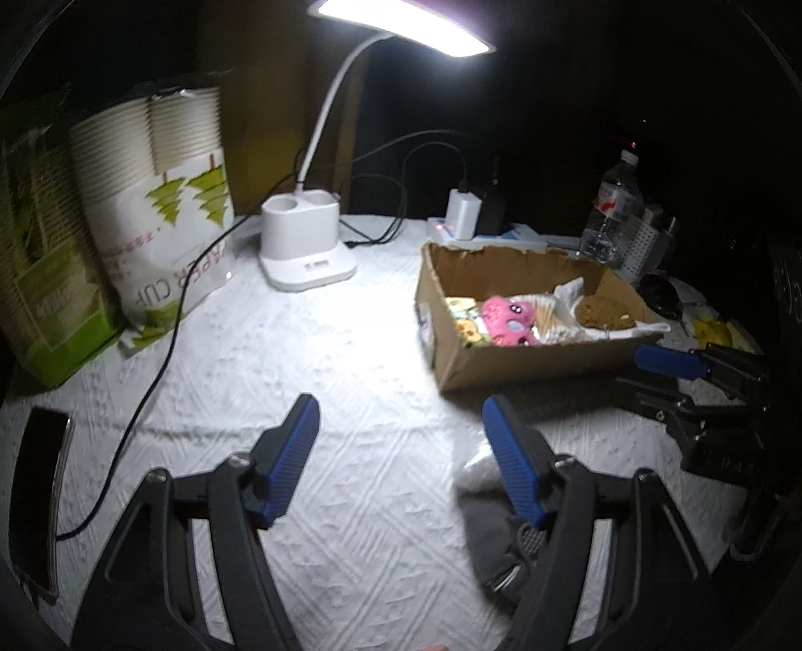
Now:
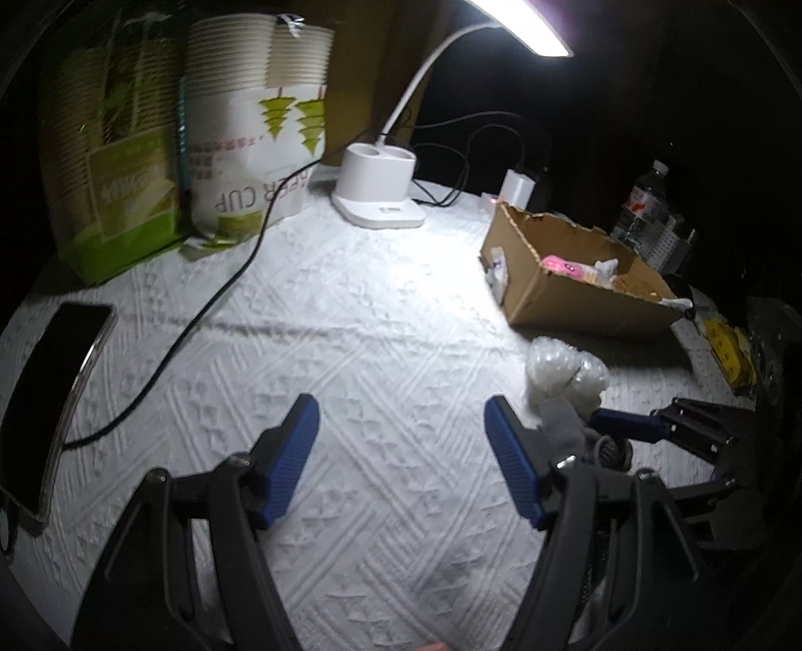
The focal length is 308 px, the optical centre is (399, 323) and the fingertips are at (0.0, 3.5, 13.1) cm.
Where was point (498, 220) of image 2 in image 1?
[424, 269]
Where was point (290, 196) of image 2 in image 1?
[207, 274]
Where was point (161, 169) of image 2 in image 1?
[81, 276]
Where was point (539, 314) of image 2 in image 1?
[472, 379]
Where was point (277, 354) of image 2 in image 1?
[197, 457]
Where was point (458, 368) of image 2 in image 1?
[370, 459]
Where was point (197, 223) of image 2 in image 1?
[128, 315]
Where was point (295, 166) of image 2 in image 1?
[204, 244]
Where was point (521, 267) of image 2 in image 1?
[444, 331]
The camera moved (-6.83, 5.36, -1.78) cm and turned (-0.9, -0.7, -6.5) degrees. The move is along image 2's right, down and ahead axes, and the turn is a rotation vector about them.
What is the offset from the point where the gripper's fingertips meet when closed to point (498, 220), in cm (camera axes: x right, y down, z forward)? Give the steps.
In image 1: (424, 269)
Lens distortion: too large to triangulate
Depth ≈ 28.3 cm
Right of the camera ≈ 9.9 cm
Down from the camera ≈ -10.2 cm
Offset = (right, down, depth) − fingertips = (9.9, -10.2, 28.3) − (0.0, 3.5, 13.1) = (9.9, -13.7, 15.2) cm
Between the fingers? no
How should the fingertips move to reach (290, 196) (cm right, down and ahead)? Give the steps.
In image 1: (207, 274)
Lens distortion: too large to triangulate
Depth ≈ 27.2 cm
Right of the camera ≈ -10.7 cm
Down from the camera ≈ -12.6 cm
Offset = (right, down, depth) − fingertips = (-10.7, -12.6, 27.2) − (0.0, 3.5, 13.1) = (-10.7, -16.1, 14.1) cm
Between the fingers? no
